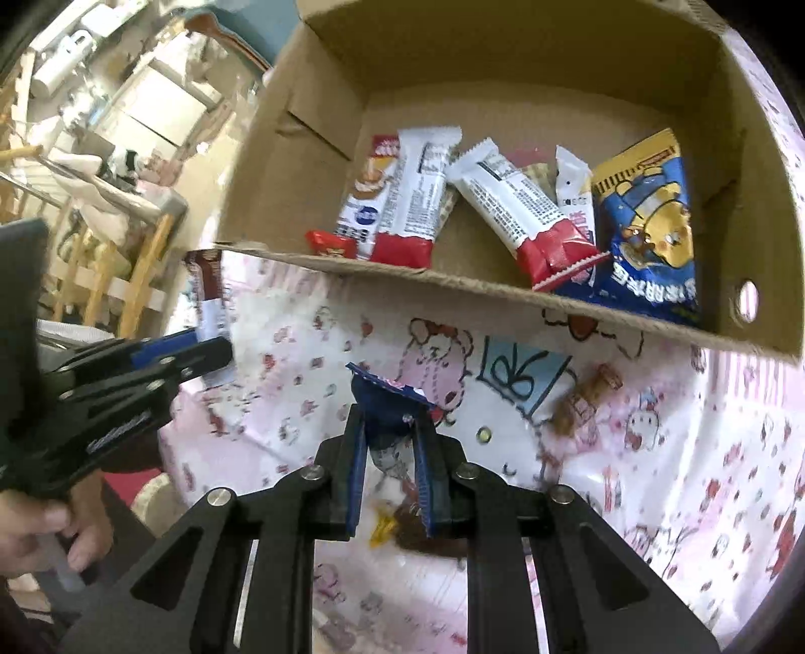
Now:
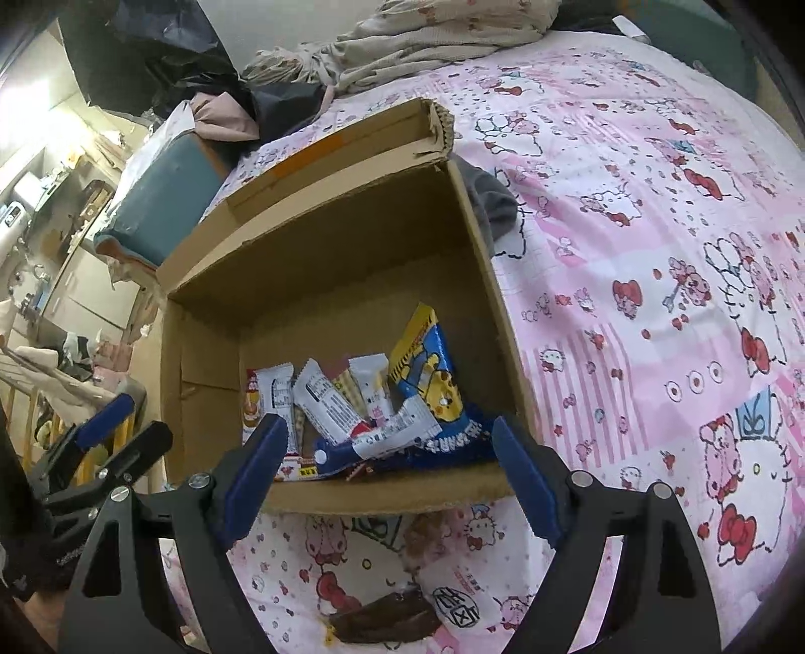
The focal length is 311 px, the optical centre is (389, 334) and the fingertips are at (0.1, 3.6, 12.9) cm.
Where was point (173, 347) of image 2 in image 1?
[289, 75]
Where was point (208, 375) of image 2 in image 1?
[321, 122]
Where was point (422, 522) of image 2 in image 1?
[599, 386]
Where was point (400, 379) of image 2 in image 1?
[613, 193]
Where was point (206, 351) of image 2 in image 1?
[328, 95]
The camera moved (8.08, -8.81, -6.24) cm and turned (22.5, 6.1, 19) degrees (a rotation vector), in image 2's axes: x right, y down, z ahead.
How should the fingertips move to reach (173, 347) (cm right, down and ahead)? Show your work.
In image 1: (289, 75)
Lens distortion: too large to triangulate
Depth by eye ~ 24.3 cm
Right of the camera ~ -20.5 cm
Down from the camera ~ 1.2 cm
From the fingertips = (right, down, depth) - fingertips = (-20.5, 1.2, 24.3) - (0.1, 3.6, 12.9) = (-20.6, -2.4, 11.4) cm
Between the fingers? no
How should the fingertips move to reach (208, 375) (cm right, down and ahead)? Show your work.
In image 1: (321, 122)
Lens distortion: too large to triangulate
Depth by eye ~ 27.7 cm
Right of the camera ~ -18.5 cm
Down from the camera ~ 4.2 cm
From the fingertips = (right, down, depth) - fingertips = (-18.5, 4.2, 27.7) - (0.1, 3.6, 12.9) = (-18.6, 0.6, 14.8) cm
Between the fingers? no
